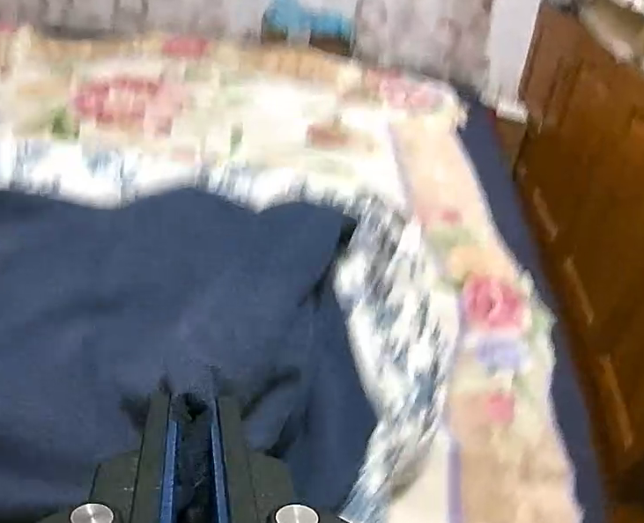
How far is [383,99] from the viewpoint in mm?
1321

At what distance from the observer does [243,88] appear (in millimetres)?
1245

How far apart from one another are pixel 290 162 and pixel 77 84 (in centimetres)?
55.9

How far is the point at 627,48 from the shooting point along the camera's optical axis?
1357 millimetres

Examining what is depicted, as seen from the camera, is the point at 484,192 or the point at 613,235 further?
the point at 613,235

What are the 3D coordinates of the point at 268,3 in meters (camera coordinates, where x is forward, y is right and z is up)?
(1.928, -0.161, 0.961)

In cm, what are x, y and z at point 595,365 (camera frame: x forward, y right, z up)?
(135.8, 75.4, -26.5)

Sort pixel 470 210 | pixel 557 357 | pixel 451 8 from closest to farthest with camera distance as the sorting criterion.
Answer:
pixel 557 357 → pixel 470 210 → pixel 451 8

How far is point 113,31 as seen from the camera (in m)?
1.967

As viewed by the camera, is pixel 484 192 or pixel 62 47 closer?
pixel 484 192

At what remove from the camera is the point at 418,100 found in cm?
135.3

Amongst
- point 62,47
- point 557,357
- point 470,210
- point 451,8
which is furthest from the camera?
point 451,8

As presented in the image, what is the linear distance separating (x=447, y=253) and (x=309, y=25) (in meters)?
1.260

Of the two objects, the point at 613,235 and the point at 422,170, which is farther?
the point at 613,235

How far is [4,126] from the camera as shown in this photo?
3.147 ft

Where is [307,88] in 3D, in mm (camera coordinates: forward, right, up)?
(1298, -24, 413)

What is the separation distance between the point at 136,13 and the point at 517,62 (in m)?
1.497

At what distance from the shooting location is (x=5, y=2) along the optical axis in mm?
1867

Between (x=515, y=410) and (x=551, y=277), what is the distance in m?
1.157

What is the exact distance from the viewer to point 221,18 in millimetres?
1956

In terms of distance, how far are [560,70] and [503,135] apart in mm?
364

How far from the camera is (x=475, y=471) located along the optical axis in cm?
57.7

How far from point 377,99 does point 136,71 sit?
0.583 meters
